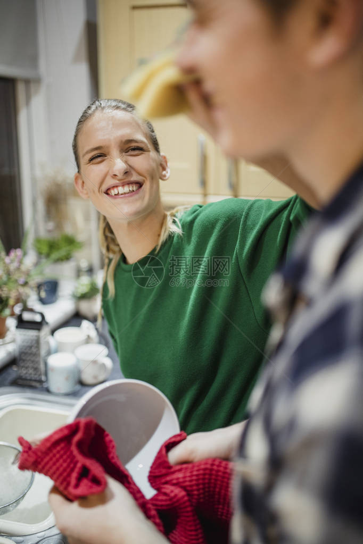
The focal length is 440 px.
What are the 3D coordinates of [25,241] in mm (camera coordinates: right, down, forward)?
(-355, -70, 994)

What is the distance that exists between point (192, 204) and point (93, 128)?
0.40ft

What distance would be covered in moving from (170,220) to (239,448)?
0.27m

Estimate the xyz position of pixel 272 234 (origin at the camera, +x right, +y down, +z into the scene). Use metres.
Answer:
(0.09, -0.04, 0.41)

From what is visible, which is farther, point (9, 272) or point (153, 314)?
point (9, 272)

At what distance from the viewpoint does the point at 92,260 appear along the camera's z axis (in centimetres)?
85

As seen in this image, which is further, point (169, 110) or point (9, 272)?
point (9, 272)

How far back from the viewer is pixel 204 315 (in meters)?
0.43

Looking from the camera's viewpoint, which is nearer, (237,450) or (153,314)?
(237,450)

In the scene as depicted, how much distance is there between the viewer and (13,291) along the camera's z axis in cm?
100

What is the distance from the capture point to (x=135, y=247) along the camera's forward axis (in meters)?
0.43

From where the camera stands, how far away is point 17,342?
91 cm

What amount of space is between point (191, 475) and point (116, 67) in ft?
1.22

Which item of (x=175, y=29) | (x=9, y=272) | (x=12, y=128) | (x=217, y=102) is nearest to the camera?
(x=217, y=102)

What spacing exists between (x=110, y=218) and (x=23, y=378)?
0.64 metres

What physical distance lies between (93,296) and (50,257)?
16 centimetres

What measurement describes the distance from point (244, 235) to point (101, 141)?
0.16 m

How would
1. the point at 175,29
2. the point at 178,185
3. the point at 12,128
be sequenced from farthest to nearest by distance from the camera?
1. the point at 12,128
2. the point at 178,185
3. the point at 175,29

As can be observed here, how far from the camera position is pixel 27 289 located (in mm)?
1031

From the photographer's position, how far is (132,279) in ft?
1.57

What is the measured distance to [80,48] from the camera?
0.49 meters

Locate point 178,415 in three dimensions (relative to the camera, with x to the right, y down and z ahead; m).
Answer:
(0.00, 0.15, 0.45)

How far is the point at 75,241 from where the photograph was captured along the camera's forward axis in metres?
1.04
